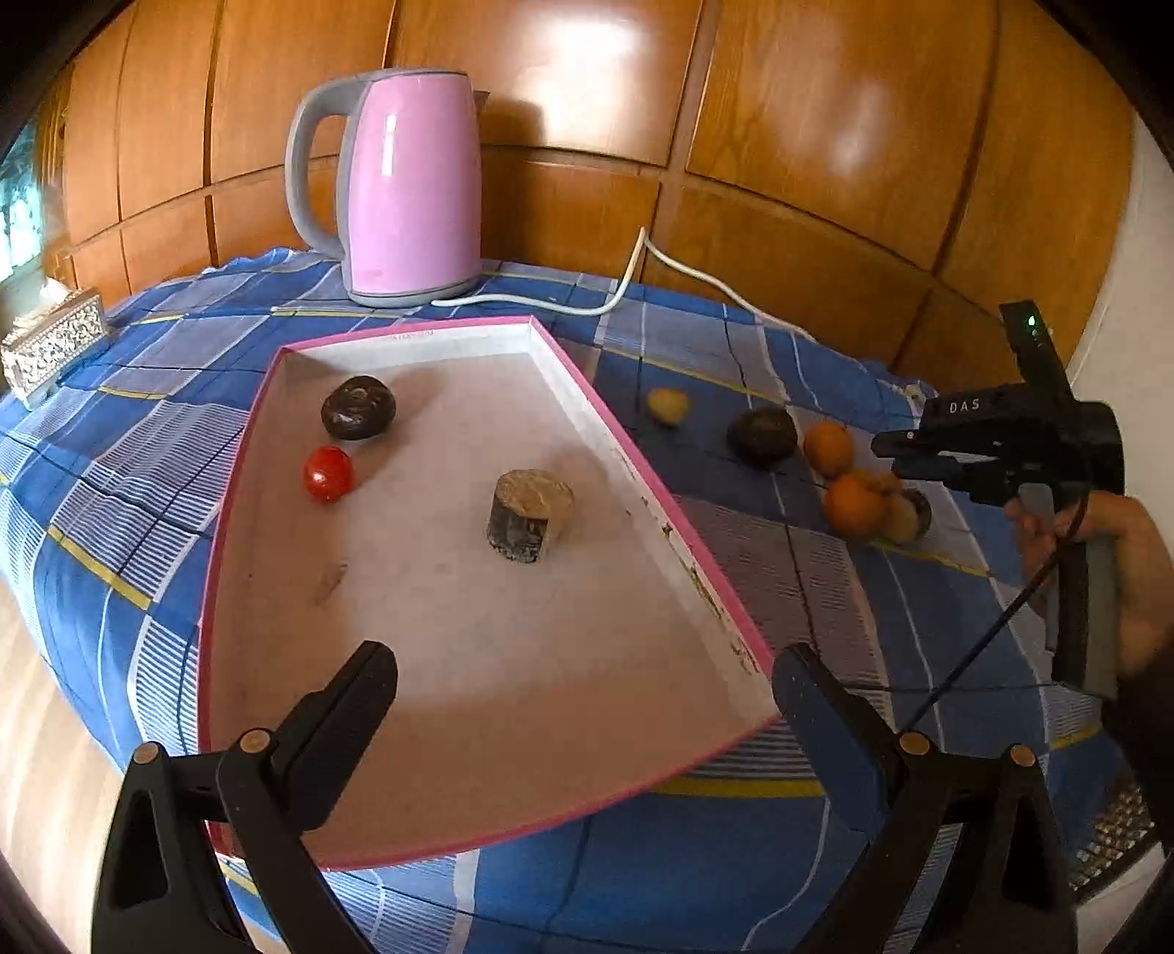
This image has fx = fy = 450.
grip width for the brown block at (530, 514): 3 centimetres
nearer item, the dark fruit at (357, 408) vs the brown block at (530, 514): the brown block
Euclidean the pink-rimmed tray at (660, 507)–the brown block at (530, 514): 6 centimetres
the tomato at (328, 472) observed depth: 18 centimetres
